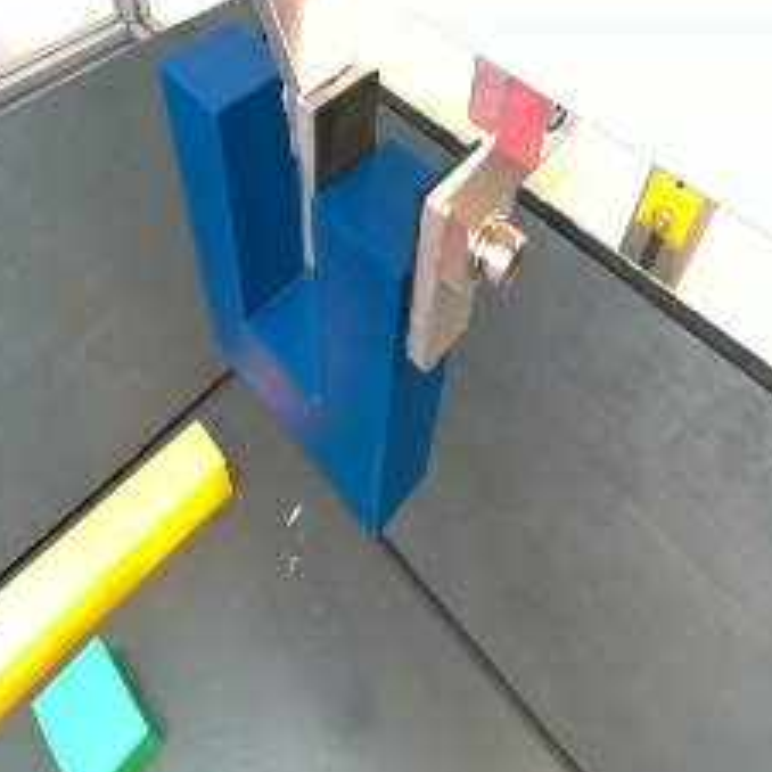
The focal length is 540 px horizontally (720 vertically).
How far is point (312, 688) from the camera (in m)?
0.36
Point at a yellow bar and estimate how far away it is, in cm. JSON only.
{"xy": [46, 609], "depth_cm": 34.2}
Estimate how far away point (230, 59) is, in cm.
17.3
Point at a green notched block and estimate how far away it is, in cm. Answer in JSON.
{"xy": [100, 736], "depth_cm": 31.5}
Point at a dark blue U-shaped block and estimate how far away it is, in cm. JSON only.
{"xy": [322, 350], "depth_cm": 17.2}
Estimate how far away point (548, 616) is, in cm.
33.9
